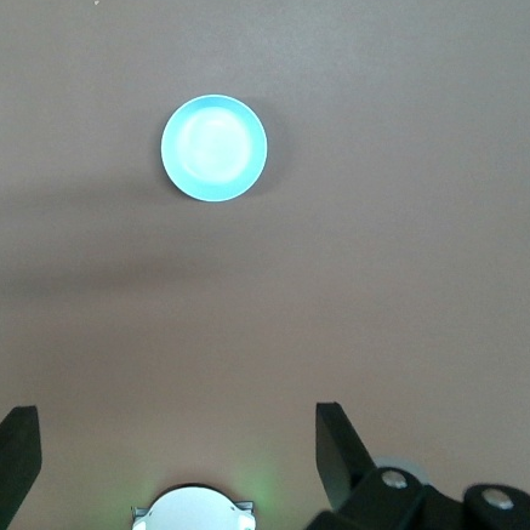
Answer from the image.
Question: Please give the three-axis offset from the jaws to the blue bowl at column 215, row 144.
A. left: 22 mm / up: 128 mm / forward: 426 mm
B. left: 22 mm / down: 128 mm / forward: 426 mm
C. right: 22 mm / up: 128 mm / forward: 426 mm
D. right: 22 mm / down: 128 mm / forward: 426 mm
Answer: C

